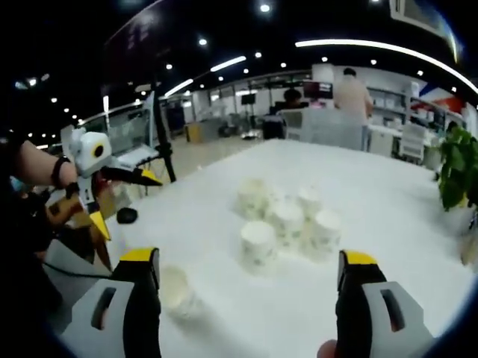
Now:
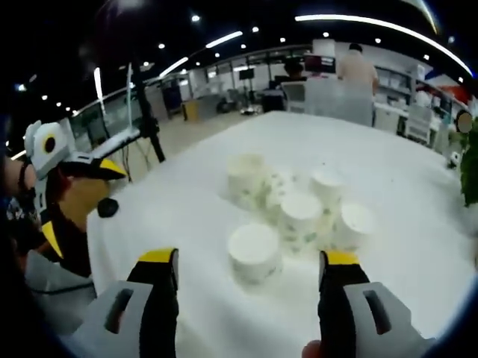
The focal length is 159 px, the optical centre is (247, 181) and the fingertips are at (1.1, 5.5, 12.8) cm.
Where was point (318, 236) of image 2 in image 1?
[302, 240]
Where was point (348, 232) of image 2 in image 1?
[323, 233]
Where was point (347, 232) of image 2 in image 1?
[323, 233]
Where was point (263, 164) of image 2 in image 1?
[264, 185]
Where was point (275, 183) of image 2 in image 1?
[273, 200]
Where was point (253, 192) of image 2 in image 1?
[256, 206]
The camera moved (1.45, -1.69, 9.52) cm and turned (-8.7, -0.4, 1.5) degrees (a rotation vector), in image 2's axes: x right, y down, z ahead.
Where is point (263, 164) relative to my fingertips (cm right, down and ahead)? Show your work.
Same point in image 1: (264, 185)
Lens distortion: small
With the camera's turn undone = (264, 185) rotated by (8.7, 0.4, -1.5) degrees = (265, 160)
Parallax in y = 160 - 164 = -4 px, too small to triangulate
Depth by eye ~ 26.3 cm
Right of the camera = (x - centre x) * depth / focal length = (263 - 247) * 26.3 / 159 = 2.6 cm
Down from the camera = (y - centre y) * depth / focal length = (164 - 181) * 26.3 / 159 = -2.8 cm
Offset = (right, down, depth) - fingertips = (2.6, -2.8, 26.3) - (1.1, 5.5, 12.8) = (1.5, -8.3, 13.5) cm
Would the fingertips close on that exact spot? no
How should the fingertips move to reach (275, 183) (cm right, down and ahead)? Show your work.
Same point in image 1: (273, 200)
Lens distortion: small
With the camera's turn undone = (273, 200) rotated by (8.7, 0.4, -1.5) degrees = (274, 175)
Parallax in y = 175 - 183 = -8 px, too small to triangulate
Depth by eye ~ 25.1 cm
Right of the camera ~ 4.6 cm
Down from the camera ~ 0.4 cm
Offset = (right, down, depth) - fingertips = (4.6, 0.4, 25.1) - (1.1, 5.5, 12.8) = (3.5, -5.1, 12.3) cm
Would the fingertips close on that exact spot? no
